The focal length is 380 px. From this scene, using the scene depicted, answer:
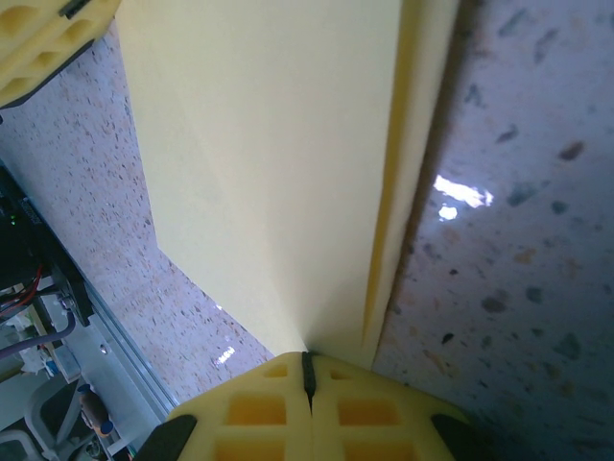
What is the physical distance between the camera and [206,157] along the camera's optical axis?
0.299 feet

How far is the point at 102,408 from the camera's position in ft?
2.064

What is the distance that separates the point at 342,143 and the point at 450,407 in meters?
0.048

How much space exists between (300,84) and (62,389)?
182.4cm

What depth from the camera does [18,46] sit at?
81 millimetres

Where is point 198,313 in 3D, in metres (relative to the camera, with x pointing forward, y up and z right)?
(0.141, -0.030, -0.041)

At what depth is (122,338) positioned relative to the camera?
0.909ft

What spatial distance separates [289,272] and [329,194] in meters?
0.026

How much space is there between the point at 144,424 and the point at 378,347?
36.7 centimetres

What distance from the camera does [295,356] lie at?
0.085 m

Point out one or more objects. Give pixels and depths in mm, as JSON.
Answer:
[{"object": "paper", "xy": [278, 173], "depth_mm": 73}]

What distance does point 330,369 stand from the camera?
79 millimetres

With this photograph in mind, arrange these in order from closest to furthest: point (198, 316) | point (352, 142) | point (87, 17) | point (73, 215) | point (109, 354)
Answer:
point (352, 142) → point (87, 17) → point (198, 316) → point (73, 215) → point (109, 354)

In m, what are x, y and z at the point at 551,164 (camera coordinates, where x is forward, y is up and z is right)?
(0.041, 0.008, 0.027)

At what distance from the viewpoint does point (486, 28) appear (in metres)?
0.040

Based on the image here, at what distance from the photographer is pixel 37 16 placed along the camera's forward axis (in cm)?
7.5

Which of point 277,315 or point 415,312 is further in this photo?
point 277,315

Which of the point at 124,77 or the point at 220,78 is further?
the point at 124,77
